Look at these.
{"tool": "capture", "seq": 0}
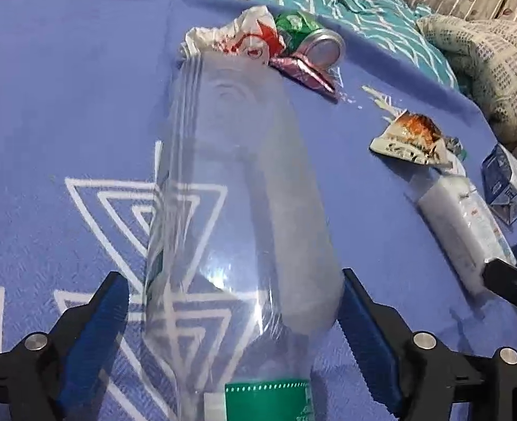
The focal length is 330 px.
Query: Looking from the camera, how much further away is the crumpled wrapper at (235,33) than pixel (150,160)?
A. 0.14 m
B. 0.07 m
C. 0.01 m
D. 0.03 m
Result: B. 0.07 m
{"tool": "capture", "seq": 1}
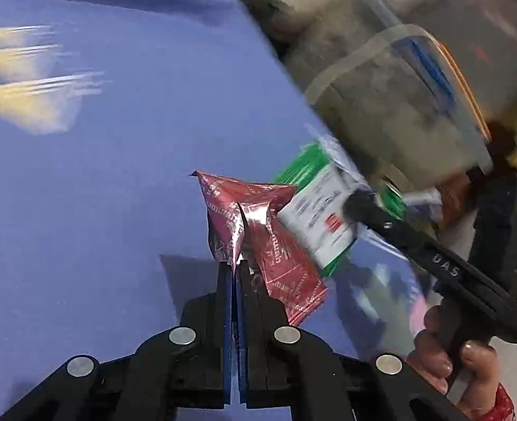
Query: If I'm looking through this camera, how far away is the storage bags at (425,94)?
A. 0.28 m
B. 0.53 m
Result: B. 0.53 m
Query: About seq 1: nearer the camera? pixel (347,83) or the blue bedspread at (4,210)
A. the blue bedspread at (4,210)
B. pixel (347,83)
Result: A. the blue bedspread at (4,210)
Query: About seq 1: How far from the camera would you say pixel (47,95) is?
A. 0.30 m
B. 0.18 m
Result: B. 0.18 m
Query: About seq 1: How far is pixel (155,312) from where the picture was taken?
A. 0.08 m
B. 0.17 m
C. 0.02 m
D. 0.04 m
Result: B. 0.17 m
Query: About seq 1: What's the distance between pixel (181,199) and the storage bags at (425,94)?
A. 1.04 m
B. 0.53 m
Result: B. 0.53 m
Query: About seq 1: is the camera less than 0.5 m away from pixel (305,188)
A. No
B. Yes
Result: B. Yes
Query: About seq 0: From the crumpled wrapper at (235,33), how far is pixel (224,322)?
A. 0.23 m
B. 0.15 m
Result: A. 0.23 m
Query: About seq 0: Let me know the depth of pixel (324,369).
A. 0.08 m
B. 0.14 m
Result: B. 0.14 m
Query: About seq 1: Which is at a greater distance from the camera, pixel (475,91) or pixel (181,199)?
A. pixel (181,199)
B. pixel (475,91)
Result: B. pixel (475,91)
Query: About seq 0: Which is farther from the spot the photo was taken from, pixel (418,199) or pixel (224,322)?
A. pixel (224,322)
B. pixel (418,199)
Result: B. pixel (418,199)
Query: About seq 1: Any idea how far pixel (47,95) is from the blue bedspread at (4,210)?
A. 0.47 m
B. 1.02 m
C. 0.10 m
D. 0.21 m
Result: C. 0.10 m
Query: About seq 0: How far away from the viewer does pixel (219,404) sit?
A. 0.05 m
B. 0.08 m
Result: B. 0.08 m
